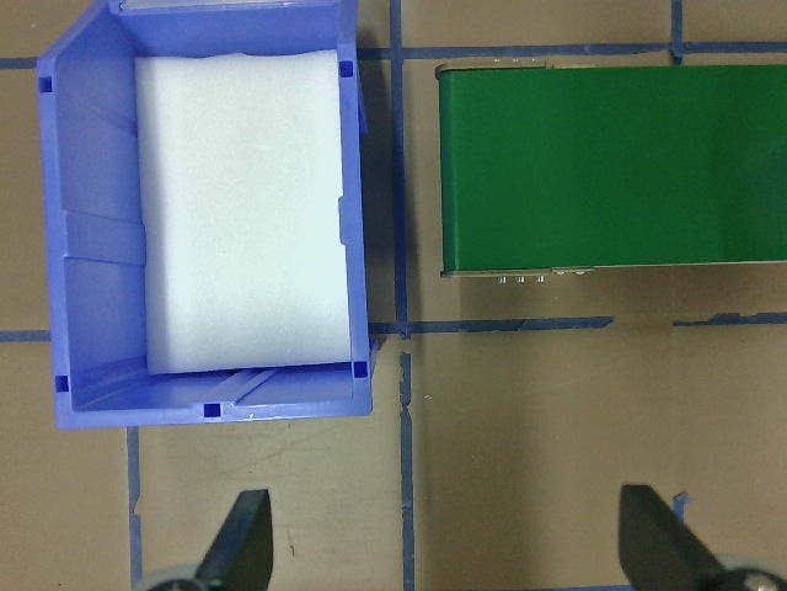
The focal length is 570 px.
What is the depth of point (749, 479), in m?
0.494
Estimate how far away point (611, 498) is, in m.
0.495
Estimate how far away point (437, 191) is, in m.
0.491
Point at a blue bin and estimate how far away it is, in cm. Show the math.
Pixel: (105, 387)
Edge pixels: (47, 216), (361, 202)
Apparent span = √((361 - 47)² + (216 - 202)²) = 314 px
Physical span ≈ 20.2 cm
Depth = focal length × physical span / apparent span = 570 × 20.2 / 314 = 36.7 cm
